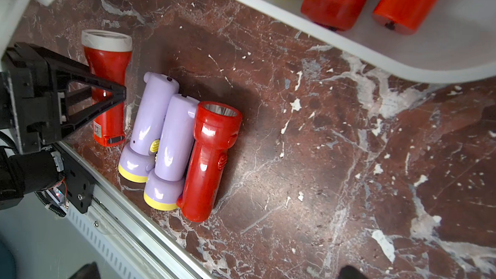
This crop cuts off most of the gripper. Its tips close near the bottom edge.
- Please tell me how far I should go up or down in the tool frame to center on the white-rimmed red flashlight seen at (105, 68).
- 3.7 cm up
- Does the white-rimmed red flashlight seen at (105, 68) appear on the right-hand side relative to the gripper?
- no
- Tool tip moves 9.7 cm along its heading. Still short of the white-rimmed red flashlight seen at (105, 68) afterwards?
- yes
